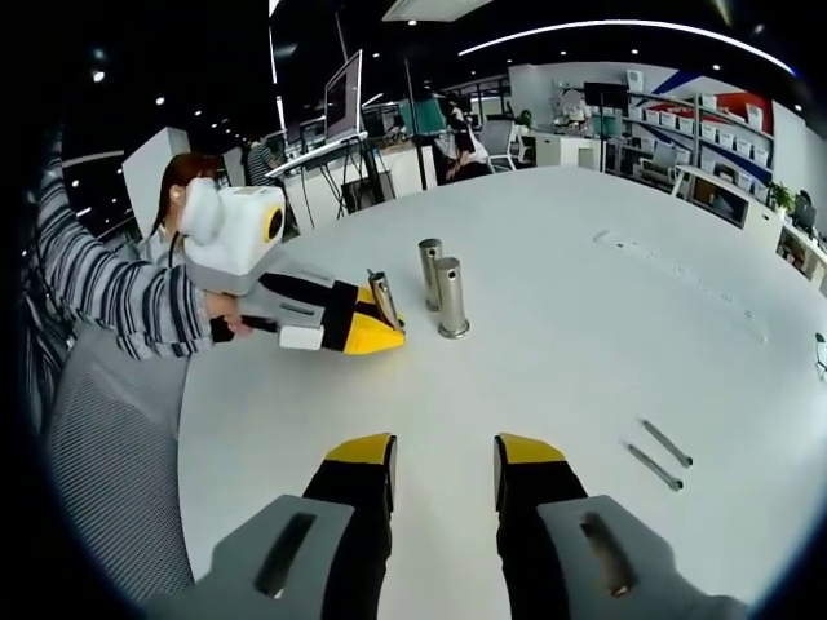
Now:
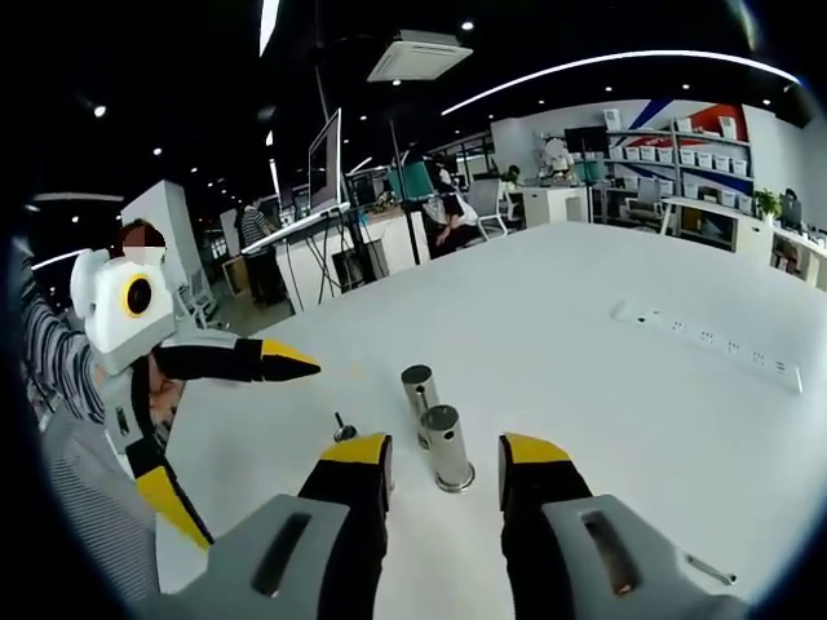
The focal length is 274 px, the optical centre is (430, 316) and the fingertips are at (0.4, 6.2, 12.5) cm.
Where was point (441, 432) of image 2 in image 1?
[445, 271]
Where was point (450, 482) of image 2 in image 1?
[449, 329]
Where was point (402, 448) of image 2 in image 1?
[411, 311]
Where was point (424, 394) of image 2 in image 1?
[435, 256]
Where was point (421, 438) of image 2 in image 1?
[429, 302]
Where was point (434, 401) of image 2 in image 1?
[441, 256]
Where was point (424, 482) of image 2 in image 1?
[429, 334]
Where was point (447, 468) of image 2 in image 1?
[448, 316]
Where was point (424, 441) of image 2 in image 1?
[431, 304]
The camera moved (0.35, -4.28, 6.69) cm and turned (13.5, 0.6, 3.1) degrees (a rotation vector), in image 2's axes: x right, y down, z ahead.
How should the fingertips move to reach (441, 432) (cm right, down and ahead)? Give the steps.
Match in image 1: (445, 271)
Lens distortion: small
Without the rotation = (445, 271) rotated by (-13.5, -0.6, -3.1) degrees = (441, 335)
Shift in y = 335 − 432 = -97 px
Pixels from centre = 335 − 316 = 19 px
Depth = (focal length × move down − pixels from centre × move ahead) / shift = (274 × (-4.28) − 19 × 6.69) / (-97) = (-1172.72 − 127.11) / (-97) = -1299.83 / (-97) = 13.4 cm
Right of the camera ≈ 0.6 cm
Down from the camera ≈ 6.1 cm
From the fingertips = (right, down, depth) − fingertips = (0.6, 6.1, 13.4) − (0.4, 6.2, 12.5) = (0.2, -0.1, 0.9) cm
Would closing now pinch that exact spot? maybe
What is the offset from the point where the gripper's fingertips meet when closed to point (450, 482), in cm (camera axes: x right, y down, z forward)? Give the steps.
Match in image 1: (449, 329)
Lens distortion: too large to triangulate
Depth ≈ 14.9 cm
Right of the camera ≈ 1.3 cm
Down from the camera ≈ 10.4 cm
From the fingertips = (right, down, depth) − fingertips = (1.3, 10.4, 14.9) − (0.4, 6.2, 12.5) = (0.9, 4.2, 2.4) cm
Would closing now pinch that exact spot? no
